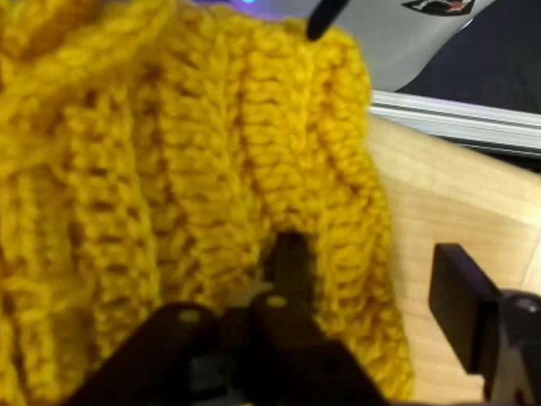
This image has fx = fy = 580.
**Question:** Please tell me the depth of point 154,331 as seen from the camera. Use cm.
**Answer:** 11.3cm

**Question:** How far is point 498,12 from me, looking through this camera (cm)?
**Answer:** 42.8cm

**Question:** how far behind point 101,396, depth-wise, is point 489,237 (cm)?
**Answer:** 10.7cm

